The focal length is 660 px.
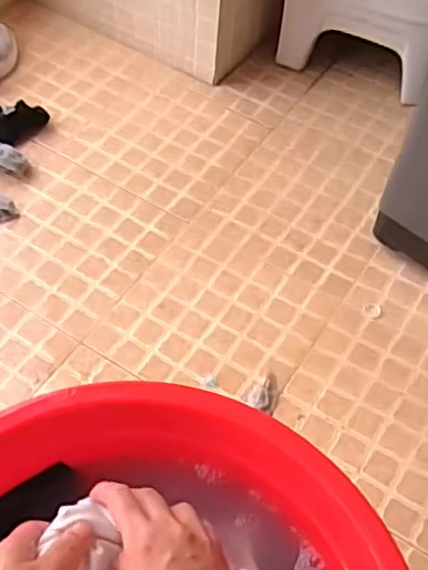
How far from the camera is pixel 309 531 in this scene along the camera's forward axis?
20.09 inches

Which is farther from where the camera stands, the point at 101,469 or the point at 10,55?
the point at 10,55

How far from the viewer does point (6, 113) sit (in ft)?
4.082

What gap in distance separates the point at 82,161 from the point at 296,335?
0.525 m

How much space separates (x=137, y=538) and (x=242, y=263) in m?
0.753

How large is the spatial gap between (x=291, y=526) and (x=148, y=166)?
859mm

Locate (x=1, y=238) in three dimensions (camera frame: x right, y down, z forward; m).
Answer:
(-0.366, -0.079, 1.138)

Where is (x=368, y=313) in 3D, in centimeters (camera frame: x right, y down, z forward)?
(24.9, 4.8, 108.2)

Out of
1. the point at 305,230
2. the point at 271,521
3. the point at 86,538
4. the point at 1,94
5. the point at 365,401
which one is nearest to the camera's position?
the point at 86,538

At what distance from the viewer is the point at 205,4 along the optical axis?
1283mm

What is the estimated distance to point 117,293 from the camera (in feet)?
3.565

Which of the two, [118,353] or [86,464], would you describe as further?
[118,353]

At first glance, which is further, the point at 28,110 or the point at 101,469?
the point at 28,110

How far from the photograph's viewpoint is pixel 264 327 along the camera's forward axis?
106.3 centimetres

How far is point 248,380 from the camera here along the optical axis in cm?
100.1

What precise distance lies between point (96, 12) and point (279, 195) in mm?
607

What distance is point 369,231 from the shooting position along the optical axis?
1.180 metres

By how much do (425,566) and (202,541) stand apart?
540 mm

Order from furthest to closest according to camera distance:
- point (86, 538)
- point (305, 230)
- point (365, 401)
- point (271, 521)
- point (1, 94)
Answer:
point (1, 94) > point (305, 230) > point (365, 401) > point (271, 521) > point (86, 538)

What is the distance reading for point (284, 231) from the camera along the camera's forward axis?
1.182m

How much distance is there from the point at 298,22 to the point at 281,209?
42.1 cm

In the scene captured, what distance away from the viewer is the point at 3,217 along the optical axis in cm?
115.3

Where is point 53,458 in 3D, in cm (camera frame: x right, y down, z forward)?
(-13.1, 14.2, 52.8)
